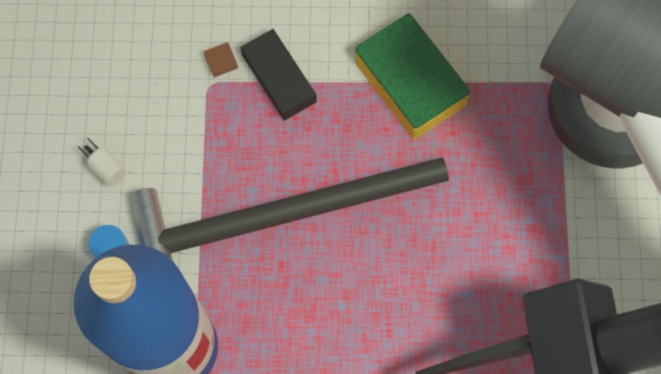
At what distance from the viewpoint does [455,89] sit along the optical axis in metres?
1.141

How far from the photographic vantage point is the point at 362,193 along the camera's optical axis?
1.125 meters

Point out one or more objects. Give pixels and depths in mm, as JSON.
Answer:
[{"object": "box", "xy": [278, 74], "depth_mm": 1163}, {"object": "sponge", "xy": [411, 75], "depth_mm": 1145}]

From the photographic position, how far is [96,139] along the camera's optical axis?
117.0 cm

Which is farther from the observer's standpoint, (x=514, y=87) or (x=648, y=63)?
(x=514, y=87)

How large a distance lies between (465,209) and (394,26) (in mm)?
199

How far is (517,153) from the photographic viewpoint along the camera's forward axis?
1.161 metres

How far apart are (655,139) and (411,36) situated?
16.55 inches

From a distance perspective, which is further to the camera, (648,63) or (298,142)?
(298,142)

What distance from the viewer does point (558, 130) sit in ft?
3.776

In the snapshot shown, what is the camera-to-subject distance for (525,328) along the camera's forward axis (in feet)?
3.639

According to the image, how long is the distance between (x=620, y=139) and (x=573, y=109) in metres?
0.054

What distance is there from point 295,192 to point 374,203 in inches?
3.17

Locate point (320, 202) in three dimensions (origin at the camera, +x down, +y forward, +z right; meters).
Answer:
(0.015, 1.122, -0.010)

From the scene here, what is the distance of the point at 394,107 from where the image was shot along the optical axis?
1.151 metres

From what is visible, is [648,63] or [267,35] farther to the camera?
[267,35]

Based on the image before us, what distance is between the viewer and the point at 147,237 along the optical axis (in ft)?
3.650

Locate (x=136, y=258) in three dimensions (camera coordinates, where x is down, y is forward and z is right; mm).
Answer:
(54, 861, -145)
